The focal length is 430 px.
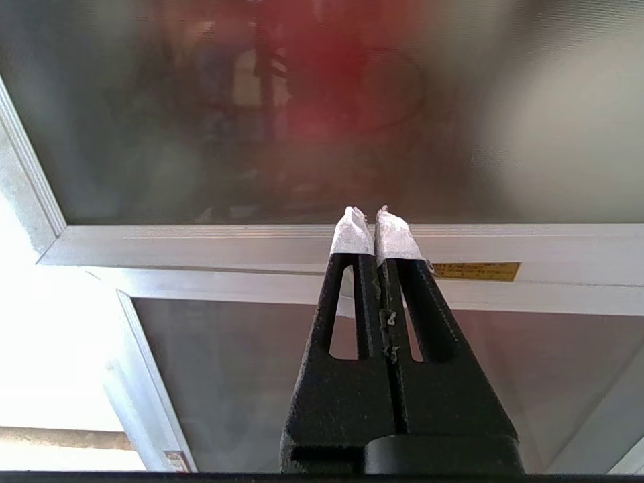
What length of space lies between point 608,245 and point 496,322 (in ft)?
0.347

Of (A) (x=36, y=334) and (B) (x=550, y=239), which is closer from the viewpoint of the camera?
(B) (x=550, y=239)

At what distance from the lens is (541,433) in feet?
1.588

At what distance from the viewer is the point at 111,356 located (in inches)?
16.47

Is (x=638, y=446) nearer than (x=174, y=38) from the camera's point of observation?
No

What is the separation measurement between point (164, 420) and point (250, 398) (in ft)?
0.389

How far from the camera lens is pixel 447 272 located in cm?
33.8

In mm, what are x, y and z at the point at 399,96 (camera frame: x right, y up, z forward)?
(51, 94, 279)

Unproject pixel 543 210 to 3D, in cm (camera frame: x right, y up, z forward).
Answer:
(17.1, 2.4, 32.5)

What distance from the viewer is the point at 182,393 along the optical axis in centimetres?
46.0

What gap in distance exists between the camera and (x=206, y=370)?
1.411ft

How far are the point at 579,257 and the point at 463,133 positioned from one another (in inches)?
5.39

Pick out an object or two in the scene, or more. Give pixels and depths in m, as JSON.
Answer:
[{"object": "yellow label", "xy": [475, 272], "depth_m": 0.337}, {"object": "aluminium crossbar", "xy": [609, 255], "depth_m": 0.322}]

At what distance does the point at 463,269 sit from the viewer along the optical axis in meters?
0.337

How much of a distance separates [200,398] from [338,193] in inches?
11.22

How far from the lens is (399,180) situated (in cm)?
31.8

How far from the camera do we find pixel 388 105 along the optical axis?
0.283 m
